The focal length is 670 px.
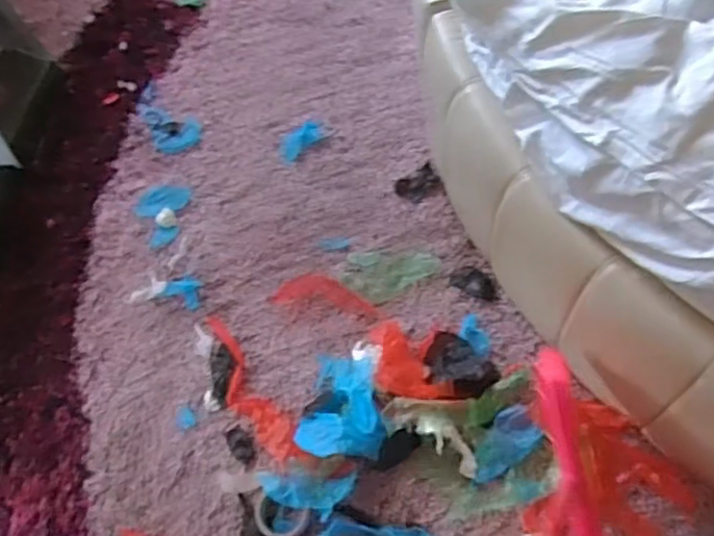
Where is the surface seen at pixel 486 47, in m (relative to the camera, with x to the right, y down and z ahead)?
(0.203, -0.346, 1.058)

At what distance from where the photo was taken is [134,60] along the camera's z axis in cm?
160.5

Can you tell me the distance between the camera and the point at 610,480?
109.6cm

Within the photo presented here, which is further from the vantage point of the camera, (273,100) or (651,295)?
(273,100)

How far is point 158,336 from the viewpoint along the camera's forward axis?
131.6 cm

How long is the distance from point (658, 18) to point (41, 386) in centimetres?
120.1

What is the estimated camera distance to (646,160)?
805 millimetres

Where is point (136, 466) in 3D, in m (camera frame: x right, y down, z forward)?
(-0.401, 0.362, 1.226)

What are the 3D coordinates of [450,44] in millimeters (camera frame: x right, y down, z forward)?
(154, -369, 1112)

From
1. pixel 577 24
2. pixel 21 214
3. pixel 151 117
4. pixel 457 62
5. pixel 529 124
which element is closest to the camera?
pixel 577 24

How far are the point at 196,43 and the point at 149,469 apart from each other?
0.988 m

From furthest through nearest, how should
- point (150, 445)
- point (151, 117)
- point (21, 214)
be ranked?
1. point (151, 117)
2. point (21, 214)
3. point (150, 445)

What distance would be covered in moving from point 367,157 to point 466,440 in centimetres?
62.3

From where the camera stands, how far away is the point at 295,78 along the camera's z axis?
1541 millimetres

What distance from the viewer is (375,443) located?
110.2cm

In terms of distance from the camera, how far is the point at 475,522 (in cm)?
111.0

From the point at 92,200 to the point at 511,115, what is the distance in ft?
2.992

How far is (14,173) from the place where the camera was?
1412mm

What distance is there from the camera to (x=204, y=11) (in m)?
1.657

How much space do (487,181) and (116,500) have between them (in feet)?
2.811

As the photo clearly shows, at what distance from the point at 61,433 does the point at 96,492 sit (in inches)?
5.23

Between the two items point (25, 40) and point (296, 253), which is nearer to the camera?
point (296, 253)

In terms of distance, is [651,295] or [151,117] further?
[151,117]
